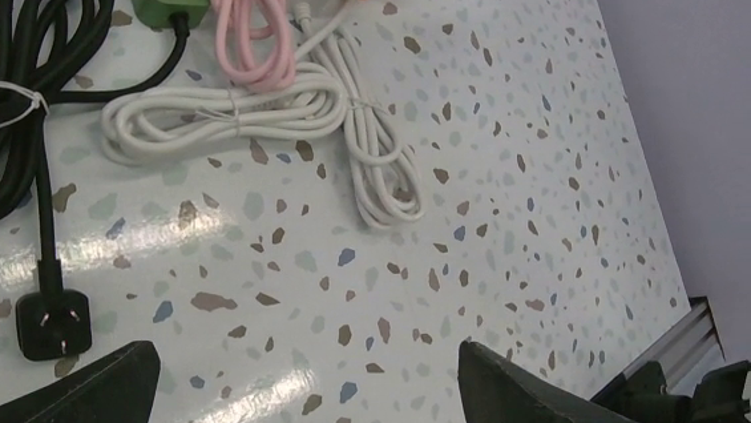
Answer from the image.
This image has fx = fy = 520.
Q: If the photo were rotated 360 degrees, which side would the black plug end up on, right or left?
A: left
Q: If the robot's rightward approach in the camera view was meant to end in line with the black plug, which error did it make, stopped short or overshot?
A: overshot
